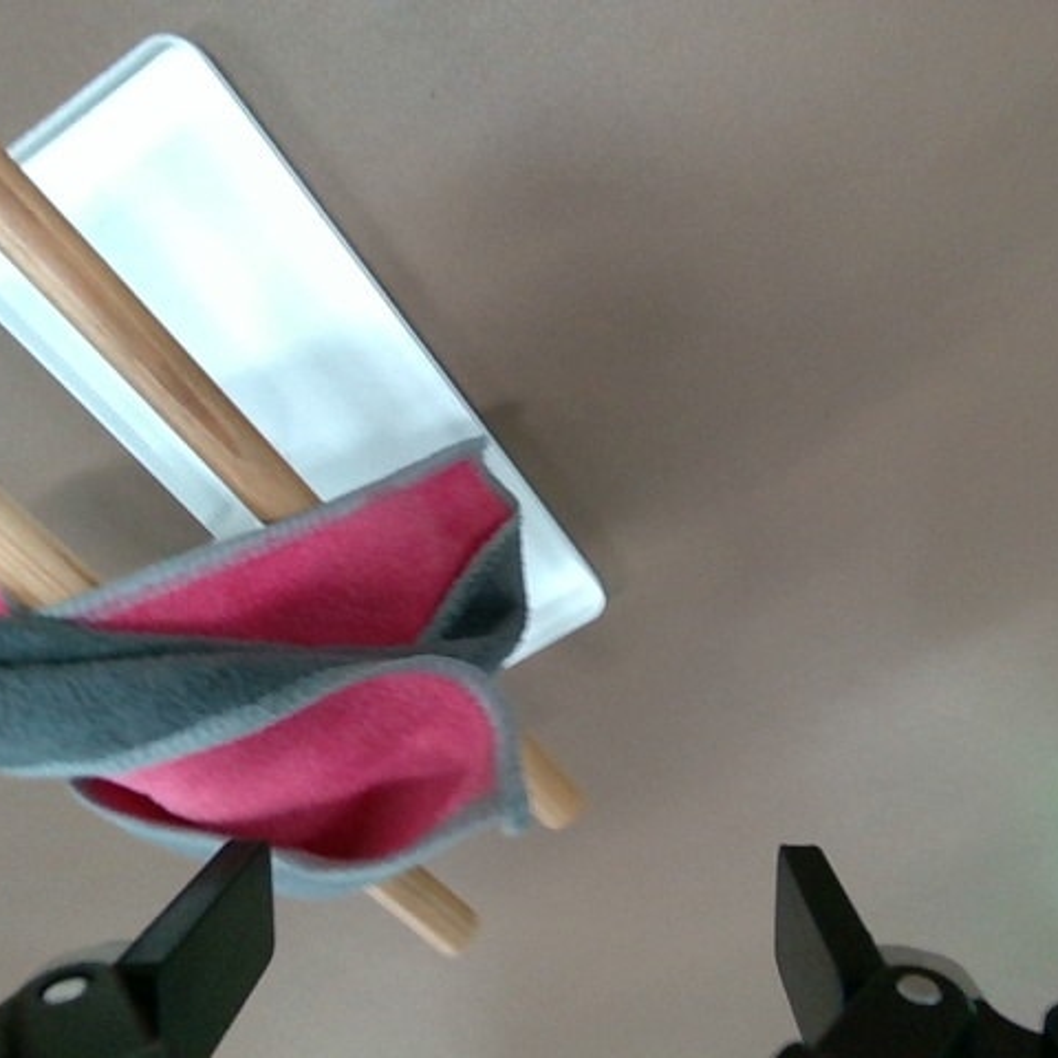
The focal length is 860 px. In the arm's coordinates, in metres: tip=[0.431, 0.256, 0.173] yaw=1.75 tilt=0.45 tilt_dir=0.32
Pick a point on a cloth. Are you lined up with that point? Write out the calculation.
Cloth: pixel (289, 638)
Where the gripper would land: (527, 810)
Offset right in the picture ≈ -0.055 m
Offset up in the picture ≈ 0.014 m
Picture right, in the arm's axes = (cos(yaw), sin(yaw)) = (cos(1.75), sin(1.75)) = (-0.178, 0.984)
Picture up, in the arm's axes = (-sin(yaw), cos(yaw)) = (-0.984, -0.178)
Move = offset right * picture right + offset up * picture up = -0.055 * (-0.178, 0.984) + 0.014 * (-0.984, -0.178) = (-0.004, -0.057) m
Target = tip + move = (0.431, 0.256) + (-0.004, -0.057) = (0.427, 0.199) m
Length of the move = sqrt((-0.004)^2 + (-0.057)^2) = 0.057 m
Lined up (within 0.02 m)? 0.057 >= 0.02, so no
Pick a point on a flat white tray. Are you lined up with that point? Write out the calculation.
Flat white tray: pixel (314, 331)
Where the gripper would land: (527, 810)
Offset right in the picture ≈ -0.067 m
Offset up in the picture ≈ 0.053 m
Picture right, in the arm's axes = (cos(yaw), sin(yaw)) = (cos(1.75), sin(1.75)) = (-0.178, 0.984)
Picture up, in the arm's axes = (-sin(yaw), cos(yaw)) = (-0.984, -0.178)
Move = offset right * picture right + offset up * picture up = -0.067 * (-0.178, 0.984) + 0.053 * (-0.984, -0.178) = (-0.040, -0.075) m
Target = tip + move = (0.431, 0.256) + (-0.040, -0.075) = (0.391, 0.181) m
Length of the move = sqrt((-0.040)^2 + (-0.075)^2) = 0.085 m
Lined up (within 0.02 m)? 0.085 >= 0.02, so no
